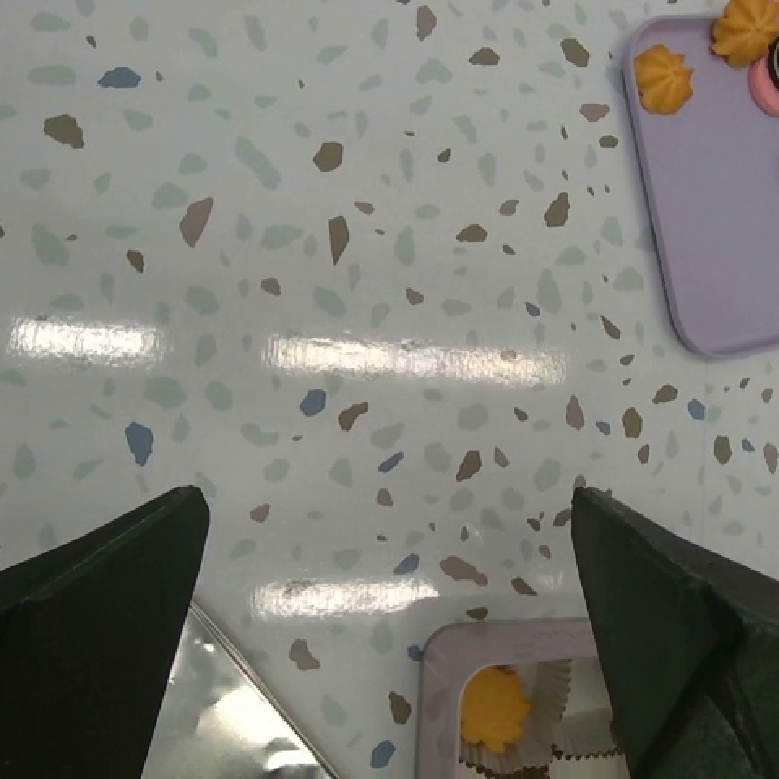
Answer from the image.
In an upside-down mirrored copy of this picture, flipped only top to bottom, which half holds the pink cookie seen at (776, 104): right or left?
right
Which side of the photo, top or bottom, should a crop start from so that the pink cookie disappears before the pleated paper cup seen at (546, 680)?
top
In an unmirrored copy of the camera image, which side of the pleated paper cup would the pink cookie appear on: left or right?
right
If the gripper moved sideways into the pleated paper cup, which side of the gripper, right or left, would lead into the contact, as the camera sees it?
right
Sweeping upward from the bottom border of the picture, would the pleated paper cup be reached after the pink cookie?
no
